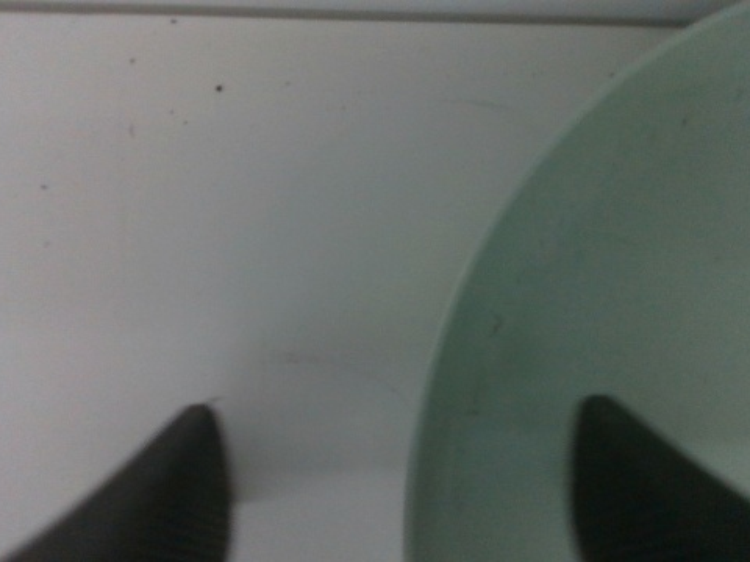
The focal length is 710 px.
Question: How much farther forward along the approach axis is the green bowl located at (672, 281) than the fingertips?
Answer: 1.2in

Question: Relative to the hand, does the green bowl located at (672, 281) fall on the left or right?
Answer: Right

